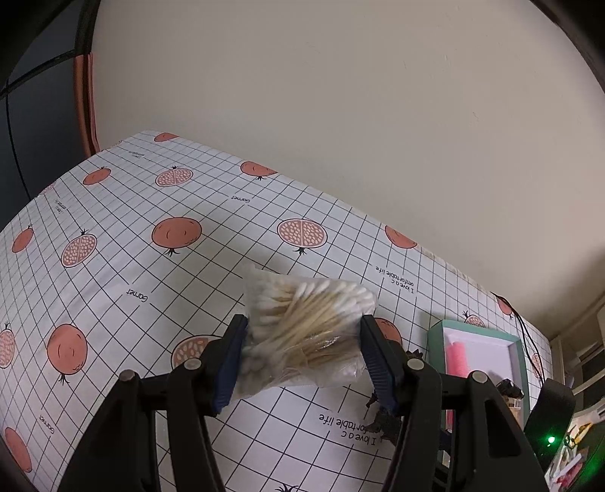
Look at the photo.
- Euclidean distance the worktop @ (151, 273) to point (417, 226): 45 cm
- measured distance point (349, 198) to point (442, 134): 22 cm
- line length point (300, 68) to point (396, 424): 53 cm
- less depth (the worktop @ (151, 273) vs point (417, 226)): the worktop @ (151, 273)
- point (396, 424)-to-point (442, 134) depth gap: 15 cm
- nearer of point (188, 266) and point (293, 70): point (188, 266)
